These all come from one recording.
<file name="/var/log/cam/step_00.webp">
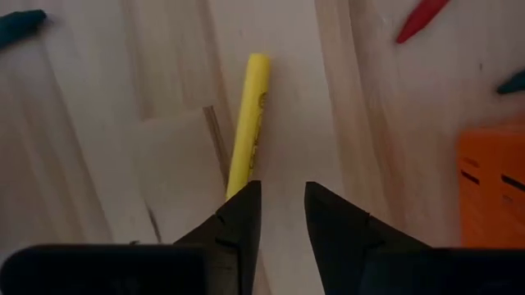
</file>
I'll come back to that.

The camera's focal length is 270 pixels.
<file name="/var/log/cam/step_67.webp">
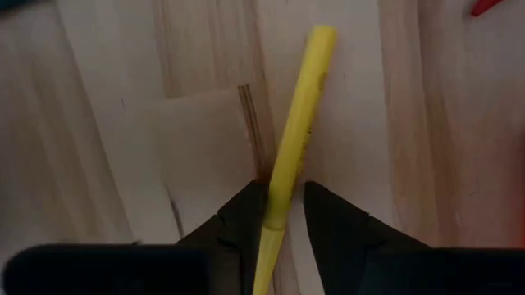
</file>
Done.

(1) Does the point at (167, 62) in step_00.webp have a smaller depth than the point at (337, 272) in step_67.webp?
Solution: no
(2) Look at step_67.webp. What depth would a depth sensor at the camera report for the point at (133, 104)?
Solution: 9.8 cm
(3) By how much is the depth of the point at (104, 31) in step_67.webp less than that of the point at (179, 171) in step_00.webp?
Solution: 2.8 cm
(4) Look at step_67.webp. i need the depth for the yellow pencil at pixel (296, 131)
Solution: 9.2 cm
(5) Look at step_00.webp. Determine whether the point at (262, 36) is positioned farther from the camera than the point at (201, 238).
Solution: yes
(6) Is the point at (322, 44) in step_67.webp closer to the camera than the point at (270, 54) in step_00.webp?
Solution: yes
